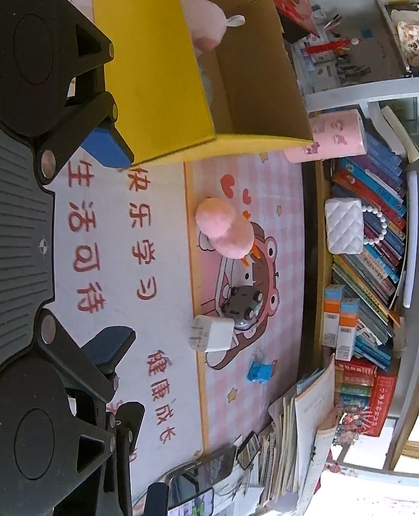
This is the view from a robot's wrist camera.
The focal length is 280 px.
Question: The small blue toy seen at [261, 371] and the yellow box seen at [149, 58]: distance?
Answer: 461 mm.

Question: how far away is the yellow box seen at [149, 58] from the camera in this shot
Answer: 176 mm.

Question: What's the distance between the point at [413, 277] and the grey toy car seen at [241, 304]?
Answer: 450 mm.

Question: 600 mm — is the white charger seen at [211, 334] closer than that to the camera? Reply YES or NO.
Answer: YES.

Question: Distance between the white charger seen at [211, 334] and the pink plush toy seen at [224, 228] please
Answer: 126 mm.

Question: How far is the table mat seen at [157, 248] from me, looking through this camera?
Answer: 294 mm.

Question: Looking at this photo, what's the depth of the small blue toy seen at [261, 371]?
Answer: 446 mm.

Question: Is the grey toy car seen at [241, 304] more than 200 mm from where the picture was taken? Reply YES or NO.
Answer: YES.

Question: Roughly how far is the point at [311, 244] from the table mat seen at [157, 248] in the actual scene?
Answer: 466 mm.

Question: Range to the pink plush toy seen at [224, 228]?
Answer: 316 mm.

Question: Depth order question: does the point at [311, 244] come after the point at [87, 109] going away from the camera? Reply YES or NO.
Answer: YES.

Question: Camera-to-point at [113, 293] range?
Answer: 256 mm.

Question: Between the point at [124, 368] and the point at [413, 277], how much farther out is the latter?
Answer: 257 mm.

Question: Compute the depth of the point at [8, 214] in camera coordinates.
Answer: 46 mm.

